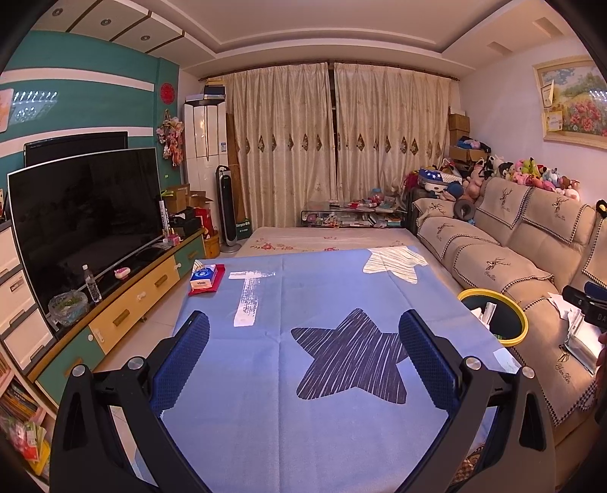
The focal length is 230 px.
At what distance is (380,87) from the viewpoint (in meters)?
2.30

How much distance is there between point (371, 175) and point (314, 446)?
10.071 feet

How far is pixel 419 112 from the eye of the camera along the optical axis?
2.34m

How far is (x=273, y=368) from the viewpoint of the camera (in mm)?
313

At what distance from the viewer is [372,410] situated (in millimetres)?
236

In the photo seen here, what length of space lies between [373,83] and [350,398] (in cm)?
318.4

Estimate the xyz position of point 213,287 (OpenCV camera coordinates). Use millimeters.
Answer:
(-204, 86, 514)

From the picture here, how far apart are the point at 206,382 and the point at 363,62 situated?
10.935 ft

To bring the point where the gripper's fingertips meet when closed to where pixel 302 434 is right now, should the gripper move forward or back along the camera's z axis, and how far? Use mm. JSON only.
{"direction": "forward", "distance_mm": 82}

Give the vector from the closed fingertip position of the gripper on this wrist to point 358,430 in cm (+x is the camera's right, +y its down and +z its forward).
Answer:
(6.9, 18.0, 8.1)

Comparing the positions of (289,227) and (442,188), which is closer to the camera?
(442,188)

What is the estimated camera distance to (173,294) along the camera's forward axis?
1.72m

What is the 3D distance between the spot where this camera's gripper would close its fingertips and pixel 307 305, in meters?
0.34

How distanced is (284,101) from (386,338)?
2970 millimetres

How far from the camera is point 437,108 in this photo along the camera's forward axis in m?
2.26

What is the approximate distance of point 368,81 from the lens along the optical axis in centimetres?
228.9

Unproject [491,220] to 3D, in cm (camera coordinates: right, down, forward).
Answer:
(173.3, -27.5, 159.7)

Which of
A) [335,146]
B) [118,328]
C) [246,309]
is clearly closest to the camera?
[246,309]

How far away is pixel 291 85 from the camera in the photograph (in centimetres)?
241.2

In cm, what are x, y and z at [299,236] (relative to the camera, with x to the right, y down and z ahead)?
(-1.7, -14.0, 244.7)

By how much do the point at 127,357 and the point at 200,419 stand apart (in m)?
1.32

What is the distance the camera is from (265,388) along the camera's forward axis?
27.7cm

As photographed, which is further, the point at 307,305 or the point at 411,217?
the point at 411,217

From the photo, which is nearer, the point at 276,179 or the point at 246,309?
the point at 246,309

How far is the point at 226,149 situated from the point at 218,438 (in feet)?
9.11

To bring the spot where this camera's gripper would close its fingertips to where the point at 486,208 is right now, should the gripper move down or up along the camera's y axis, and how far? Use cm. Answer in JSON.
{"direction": "up", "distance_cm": 43.7}

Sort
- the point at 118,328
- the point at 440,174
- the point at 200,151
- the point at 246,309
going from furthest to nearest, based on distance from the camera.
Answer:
the point at 200,151 → the point at 440,174 → the point at 118,328 → the point at 246,309
